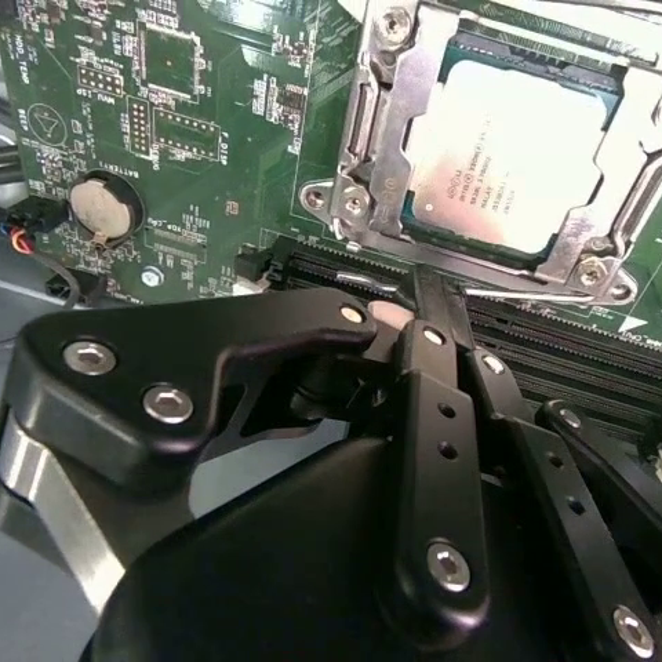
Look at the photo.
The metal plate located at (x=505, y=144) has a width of 50mm.
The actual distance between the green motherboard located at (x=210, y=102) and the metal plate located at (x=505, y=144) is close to 83mm.
